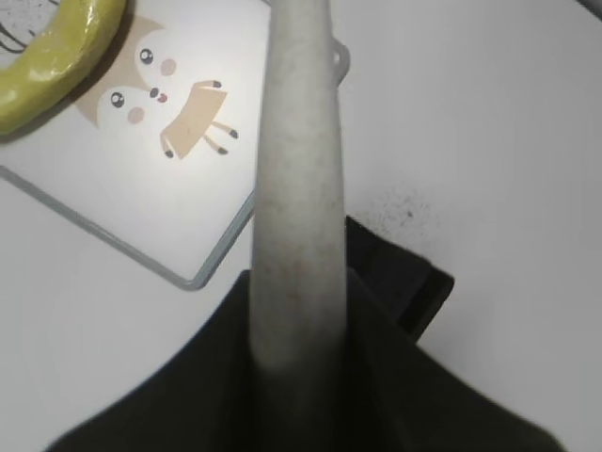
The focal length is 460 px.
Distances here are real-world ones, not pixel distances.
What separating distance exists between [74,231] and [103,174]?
49mm

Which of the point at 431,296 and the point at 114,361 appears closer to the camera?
the point at 431,296

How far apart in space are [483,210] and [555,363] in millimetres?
133

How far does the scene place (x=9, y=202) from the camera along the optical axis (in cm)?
34.5

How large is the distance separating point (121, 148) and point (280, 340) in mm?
289

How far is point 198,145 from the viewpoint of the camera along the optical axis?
341mm

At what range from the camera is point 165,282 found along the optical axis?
0.35m

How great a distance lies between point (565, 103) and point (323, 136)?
331mm

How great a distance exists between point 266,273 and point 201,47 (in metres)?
0.28

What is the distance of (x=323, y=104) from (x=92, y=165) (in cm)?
29.1

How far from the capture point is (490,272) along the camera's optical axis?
14.11 inches

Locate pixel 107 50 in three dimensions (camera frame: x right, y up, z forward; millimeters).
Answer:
(-140, 114, 334)

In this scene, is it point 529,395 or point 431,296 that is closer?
point 431,296

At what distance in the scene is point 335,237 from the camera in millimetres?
94

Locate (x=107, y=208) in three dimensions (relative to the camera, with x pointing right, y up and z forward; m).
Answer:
(-0.144, 0.000, 0.342)

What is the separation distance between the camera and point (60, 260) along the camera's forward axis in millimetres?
349

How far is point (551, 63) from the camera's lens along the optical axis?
35.1cm

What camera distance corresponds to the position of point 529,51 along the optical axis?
350 mm

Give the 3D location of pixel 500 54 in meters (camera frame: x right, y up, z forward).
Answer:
(0.149, 0.116, 0.349)

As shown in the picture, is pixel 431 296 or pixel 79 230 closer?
pixel 431 296

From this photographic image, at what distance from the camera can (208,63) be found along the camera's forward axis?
13.28 inches
